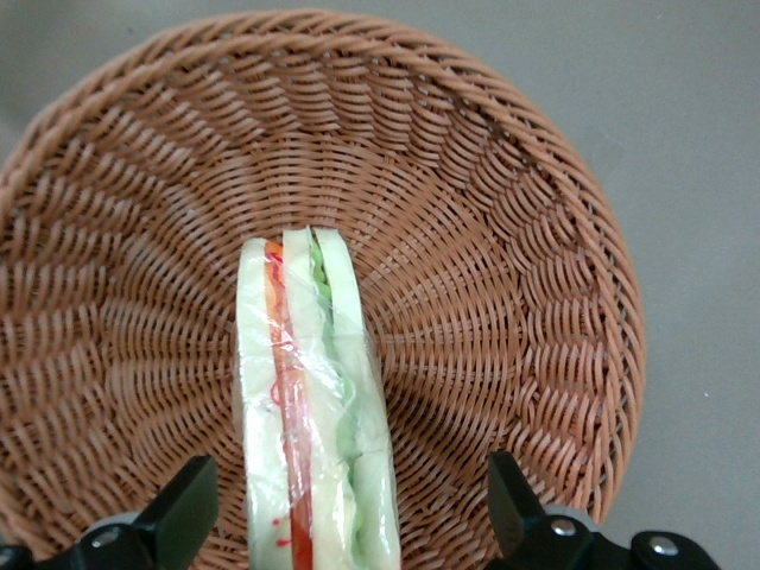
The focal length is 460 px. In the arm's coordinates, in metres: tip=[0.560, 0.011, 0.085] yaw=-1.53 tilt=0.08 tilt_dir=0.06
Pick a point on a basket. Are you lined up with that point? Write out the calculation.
Basket: pixel (510, 261)
Going straight down, the gripper lands at: (349, 439)
Offset right in the image ~ 0.078 m
Offset up in the image ~ 0.060 m
Image right, in the arm's axes = (cos(yaw), sin(yaw)) = (cos(-1.53), sin(-1.53)) = (0.041, -0.999)
Image up, in the arm's axes = (-sin(yaw), cos(yaw)) = (0.999, 0.041)
Move = offset right * image right + offset up * image up = 0.078 * (0.041, -0.999) + 0.060 * (0.999, 0.041) = (0.063, -0.075) m
Goal = tip + move = (0.560, 0.011) + (0.063, -0.075) = (0.623, -0.064) m
Length of the move = sqrt(0.063**2 + (-0.075)**2) = 0.098 m
Lined up (within 0.02 m)? 0.098 >= 0.02, so no
